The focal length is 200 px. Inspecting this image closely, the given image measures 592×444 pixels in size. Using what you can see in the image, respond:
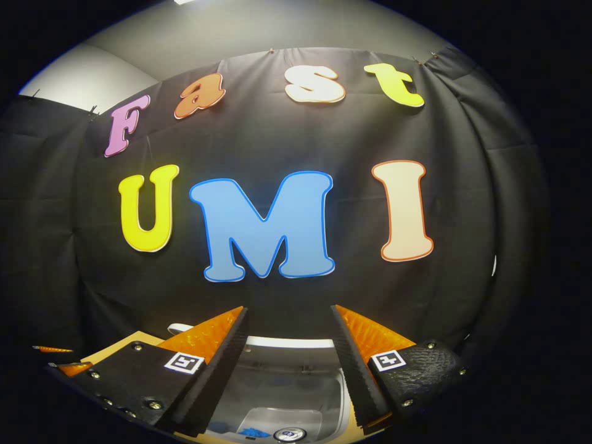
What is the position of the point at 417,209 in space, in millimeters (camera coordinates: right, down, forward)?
(315, -37, 445)

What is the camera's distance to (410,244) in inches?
17.50

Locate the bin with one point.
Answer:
(343,401)

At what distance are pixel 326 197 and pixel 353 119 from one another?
26.3cm

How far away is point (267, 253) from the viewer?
0.450 m

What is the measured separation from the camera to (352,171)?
1.477 ft

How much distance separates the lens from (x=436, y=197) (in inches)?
17.45

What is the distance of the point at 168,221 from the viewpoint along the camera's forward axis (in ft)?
1.531

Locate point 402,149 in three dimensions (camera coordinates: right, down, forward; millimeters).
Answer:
(289, -222, 447)

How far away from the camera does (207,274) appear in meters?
0.456

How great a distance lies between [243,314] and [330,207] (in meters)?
0.358

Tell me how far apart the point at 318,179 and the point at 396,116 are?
1.113 feet

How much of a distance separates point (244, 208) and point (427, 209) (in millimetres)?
471

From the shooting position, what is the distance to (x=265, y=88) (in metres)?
0.465

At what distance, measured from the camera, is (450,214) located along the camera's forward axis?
44.0cm
